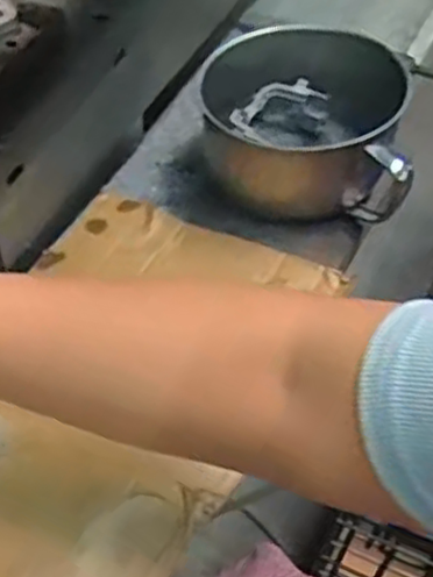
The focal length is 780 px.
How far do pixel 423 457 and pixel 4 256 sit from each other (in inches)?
14.22

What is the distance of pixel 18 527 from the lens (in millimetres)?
429

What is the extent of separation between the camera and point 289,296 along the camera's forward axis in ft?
1.090

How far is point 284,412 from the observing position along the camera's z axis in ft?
1.050

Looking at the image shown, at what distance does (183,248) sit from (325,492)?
29.8 cm

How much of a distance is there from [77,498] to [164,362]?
16.0cm

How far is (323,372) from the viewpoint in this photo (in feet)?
1.039

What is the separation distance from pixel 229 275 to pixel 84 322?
0.237 m

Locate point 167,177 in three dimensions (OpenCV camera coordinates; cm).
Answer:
(-4.1, -8.6, 64.4)

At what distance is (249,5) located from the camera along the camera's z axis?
879 millimetres

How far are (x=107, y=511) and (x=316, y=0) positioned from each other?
64.5cm

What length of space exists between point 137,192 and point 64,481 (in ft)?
0.848

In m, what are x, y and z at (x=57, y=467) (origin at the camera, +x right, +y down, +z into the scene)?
(-0.097, 0.109, 0.461)

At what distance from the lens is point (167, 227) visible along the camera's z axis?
604 mm

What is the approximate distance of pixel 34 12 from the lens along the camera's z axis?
571 mm

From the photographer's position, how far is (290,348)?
32.2 cm

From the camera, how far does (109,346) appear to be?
0.339m

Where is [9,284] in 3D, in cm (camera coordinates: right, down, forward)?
(-9.4, -0.2, 35.1)
